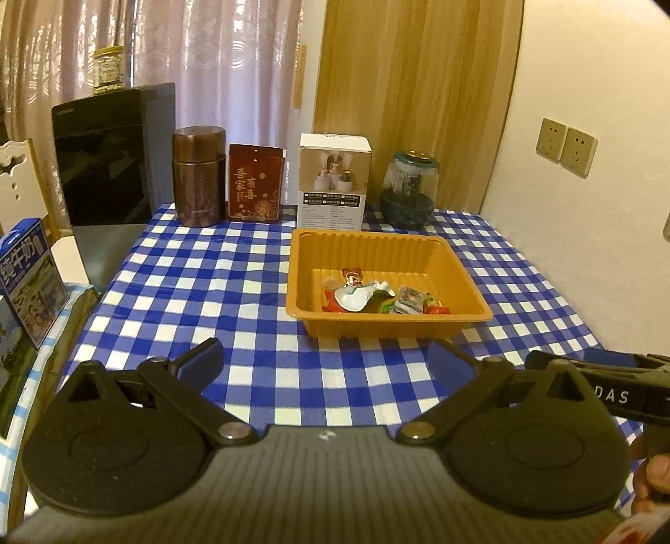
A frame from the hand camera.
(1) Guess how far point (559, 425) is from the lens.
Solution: Approximately 49mm.
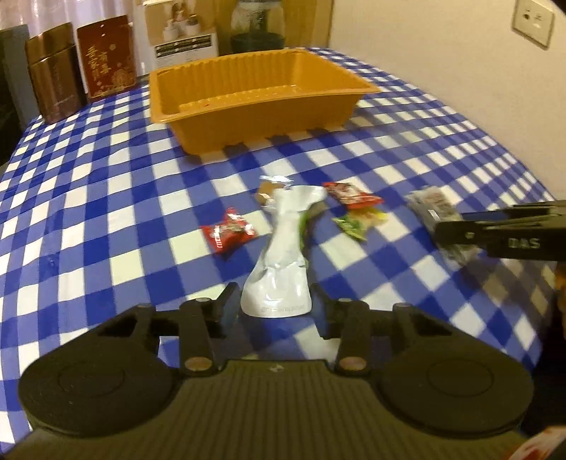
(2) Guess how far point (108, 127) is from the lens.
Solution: Approximately 332mm.
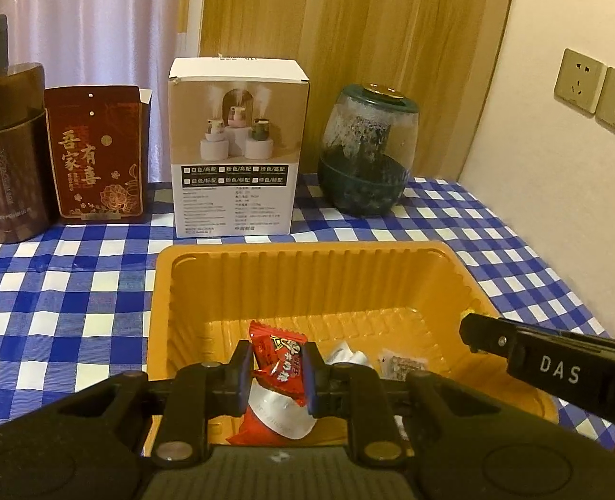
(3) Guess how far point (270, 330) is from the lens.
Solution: Approximately 159mm.
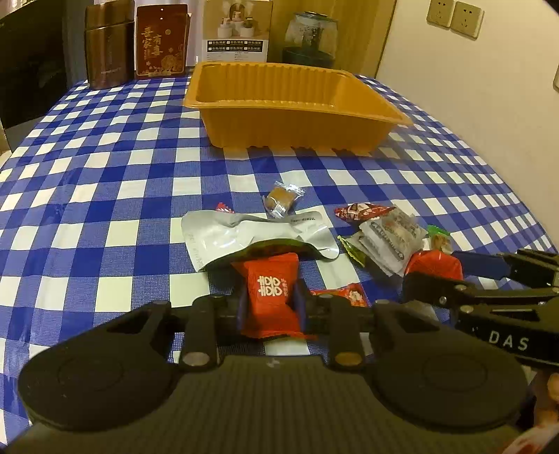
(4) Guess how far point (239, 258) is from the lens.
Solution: Approximately 168mm.
